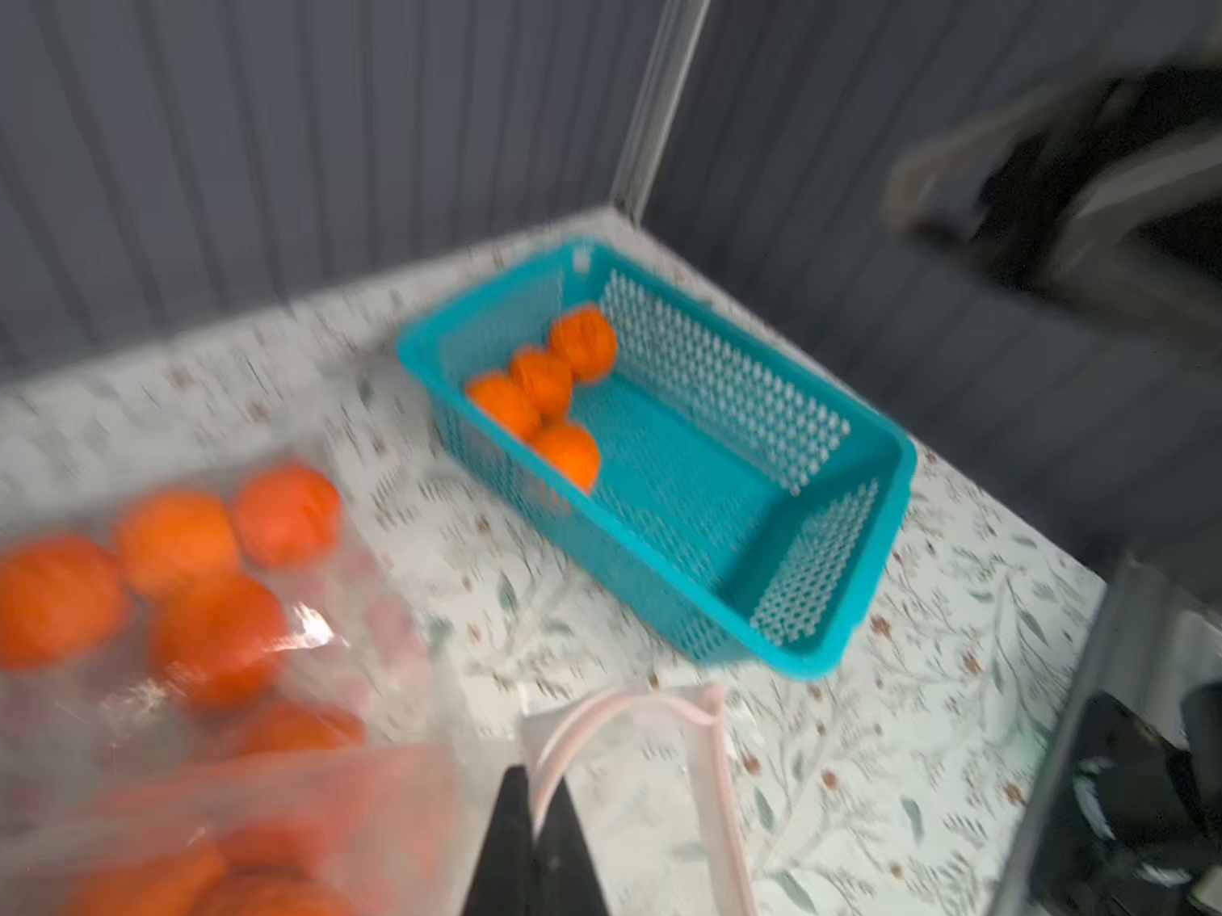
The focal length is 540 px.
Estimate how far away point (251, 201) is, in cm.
50.2
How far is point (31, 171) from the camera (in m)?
0.389
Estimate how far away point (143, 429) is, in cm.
44.2
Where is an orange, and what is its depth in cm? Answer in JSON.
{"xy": [42, 603], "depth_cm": 29.1}
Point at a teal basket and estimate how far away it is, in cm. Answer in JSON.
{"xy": [736, 523], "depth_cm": 49.4}
